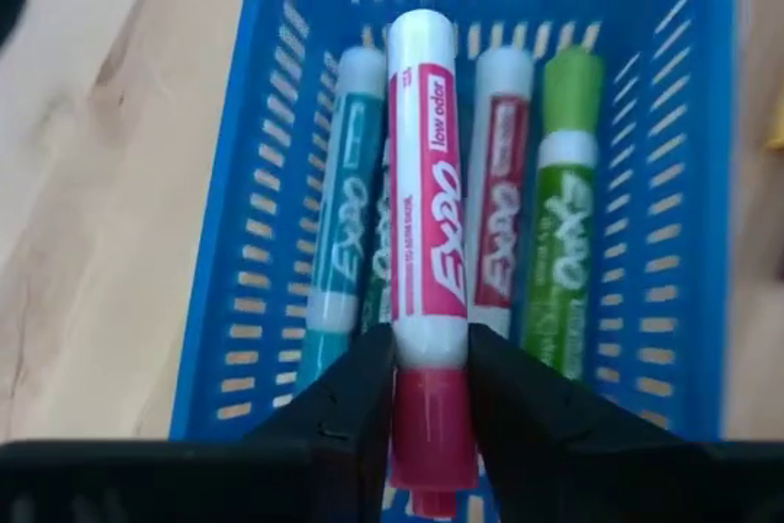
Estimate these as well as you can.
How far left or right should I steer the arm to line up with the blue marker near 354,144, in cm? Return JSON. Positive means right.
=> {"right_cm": -2.1}
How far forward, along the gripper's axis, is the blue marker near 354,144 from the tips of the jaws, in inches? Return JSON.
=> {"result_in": 2.2}
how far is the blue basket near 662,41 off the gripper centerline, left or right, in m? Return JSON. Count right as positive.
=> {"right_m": 0.058}
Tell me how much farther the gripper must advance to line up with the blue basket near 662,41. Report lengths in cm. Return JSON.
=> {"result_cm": 3.2}
